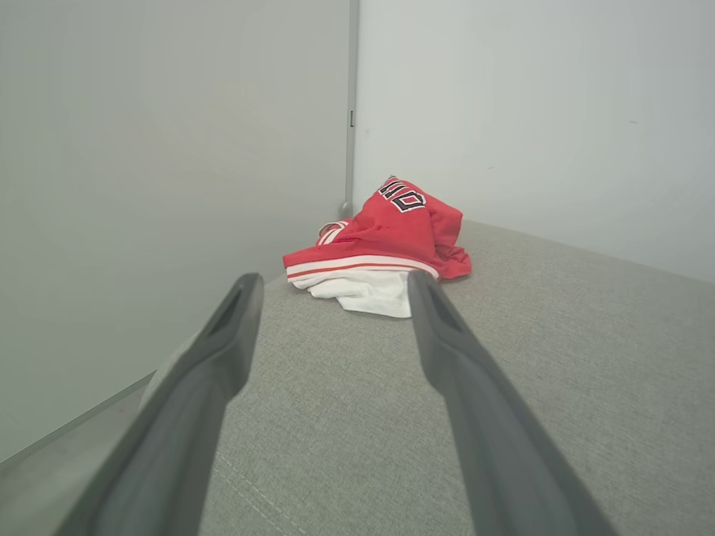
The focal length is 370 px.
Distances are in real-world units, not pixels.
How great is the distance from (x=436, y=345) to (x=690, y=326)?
0.38 m

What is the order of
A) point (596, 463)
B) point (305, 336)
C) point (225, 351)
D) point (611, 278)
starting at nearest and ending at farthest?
point (225, 351) → point (596, 463) → point (305, 336) → point (611, 278)

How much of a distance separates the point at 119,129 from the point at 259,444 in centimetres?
43.6

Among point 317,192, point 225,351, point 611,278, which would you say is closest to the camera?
point 225,351

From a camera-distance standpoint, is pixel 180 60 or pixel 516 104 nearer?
pixel 180 60

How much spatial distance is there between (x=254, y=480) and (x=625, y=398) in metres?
0.27

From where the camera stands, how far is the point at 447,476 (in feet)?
0.76

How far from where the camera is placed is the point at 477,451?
0.06 meters

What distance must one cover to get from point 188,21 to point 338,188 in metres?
0.50

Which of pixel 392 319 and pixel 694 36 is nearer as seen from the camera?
pixel 392 319

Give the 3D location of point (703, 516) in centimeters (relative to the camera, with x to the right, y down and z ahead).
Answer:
(19.8, 14.3, 20.0)

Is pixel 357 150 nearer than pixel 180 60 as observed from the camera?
No

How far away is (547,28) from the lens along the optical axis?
592mm

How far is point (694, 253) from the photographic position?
59.5 centimetres

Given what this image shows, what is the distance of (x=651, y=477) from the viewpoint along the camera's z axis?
219 mm

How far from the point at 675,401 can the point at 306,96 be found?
73.1cm

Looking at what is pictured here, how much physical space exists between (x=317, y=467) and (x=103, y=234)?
1.417 ft

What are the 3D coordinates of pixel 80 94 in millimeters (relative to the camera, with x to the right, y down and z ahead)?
(-326, -205, 404)

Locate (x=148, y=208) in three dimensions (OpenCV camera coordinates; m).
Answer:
(-0.307, -0.088, 0.522)

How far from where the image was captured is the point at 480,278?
1.310 ft

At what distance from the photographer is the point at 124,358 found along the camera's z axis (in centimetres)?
55.7

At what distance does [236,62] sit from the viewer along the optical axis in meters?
0.57

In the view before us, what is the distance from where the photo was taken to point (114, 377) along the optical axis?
0.55m
